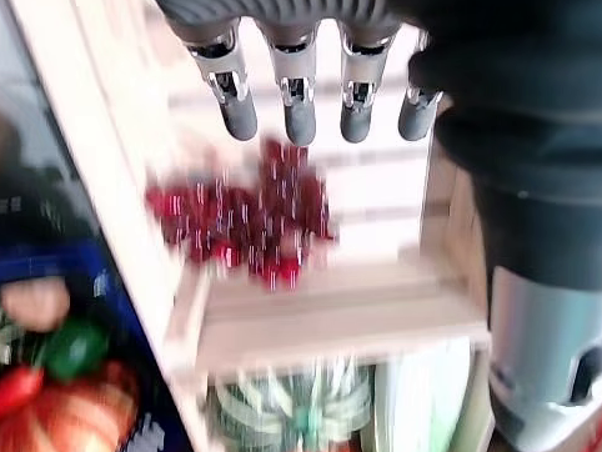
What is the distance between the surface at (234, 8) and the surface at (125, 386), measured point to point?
0.648 m
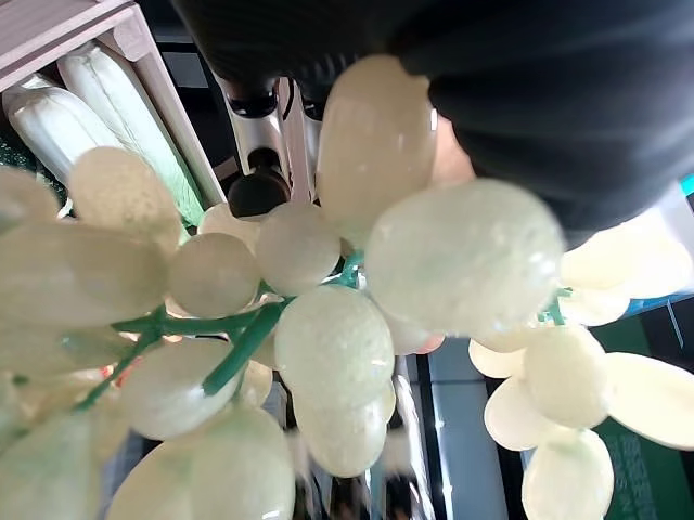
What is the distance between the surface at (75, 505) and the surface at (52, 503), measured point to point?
0.004 m
